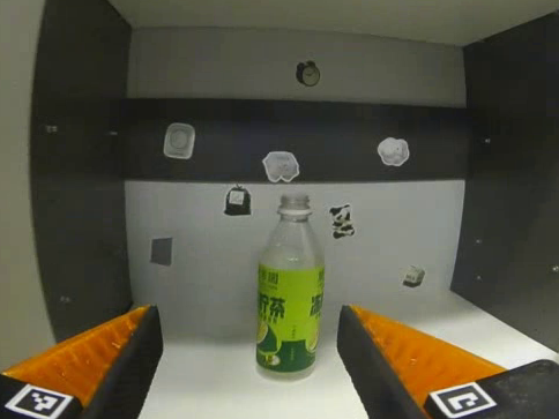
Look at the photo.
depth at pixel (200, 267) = 477 mm
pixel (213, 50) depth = 424 mm
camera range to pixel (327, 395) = 320 mm
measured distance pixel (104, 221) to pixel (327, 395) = 306 mm
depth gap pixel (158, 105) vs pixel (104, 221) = 60 mm
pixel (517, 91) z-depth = 367 mm
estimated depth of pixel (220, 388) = 325 mm
